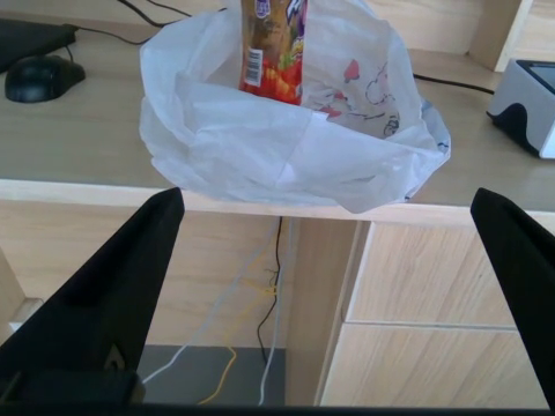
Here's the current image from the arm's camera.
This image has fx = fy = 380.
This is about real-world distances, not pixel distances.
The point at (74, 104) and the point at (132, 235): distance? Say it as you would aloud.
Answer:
thirty-three centimetres
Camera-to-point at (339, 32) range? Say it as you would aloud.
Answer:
forty-two centimetres
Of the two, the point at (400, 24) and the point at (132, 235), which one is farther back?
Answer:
the point at (400, 24)
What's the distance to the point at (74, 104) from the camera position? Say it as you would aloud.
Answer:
thirty-seven centimetres
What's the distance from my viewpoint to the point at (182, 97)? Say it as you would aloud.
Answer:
twenty-six centimetres
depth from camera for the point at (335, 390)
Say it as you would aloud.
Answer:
forty-seven centimetres
